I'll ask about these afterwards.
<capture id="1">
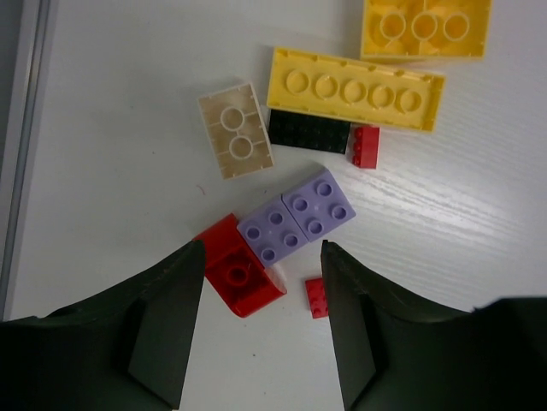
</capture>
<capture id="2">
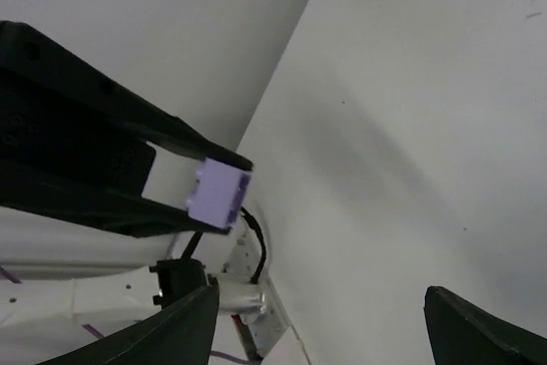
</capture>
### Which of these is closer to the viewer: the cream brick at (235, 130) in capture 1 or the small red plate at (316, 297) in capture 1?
the cream brick

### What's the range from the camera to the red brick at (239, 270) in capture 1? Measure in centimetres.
approx. 20.2 cm

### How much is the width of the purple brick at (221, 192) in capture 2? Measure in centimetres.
approx. 2.5 cm

